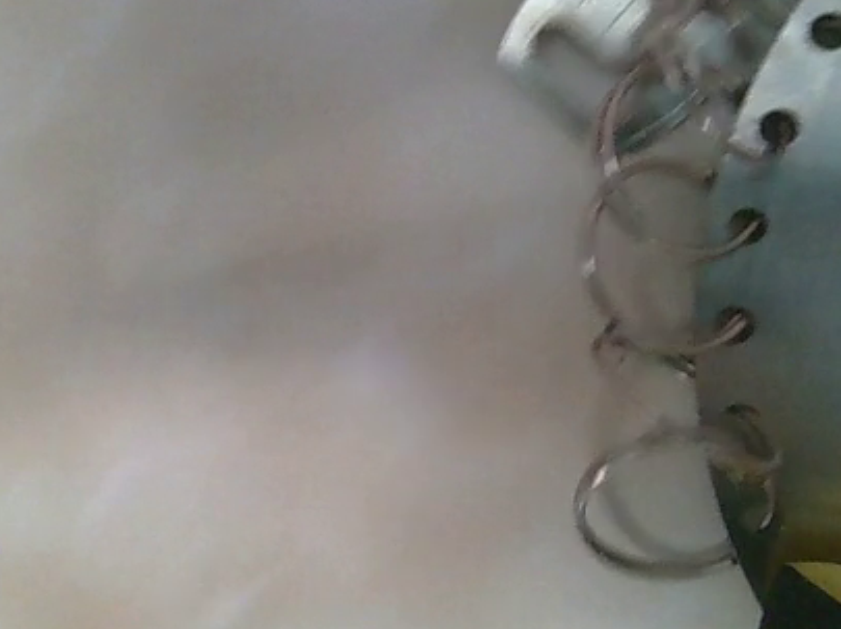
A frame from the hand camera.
Prompt: With the wrist camera held in place, toward which side should the silver key at <584, 11> be moved to centre it horizontally in the image?
Response: left

Prompt: Would the fingertips end up short of the silver key at <584, 11> if the gripper moved forward exactly 80 mm? (Y/N)
Response: N

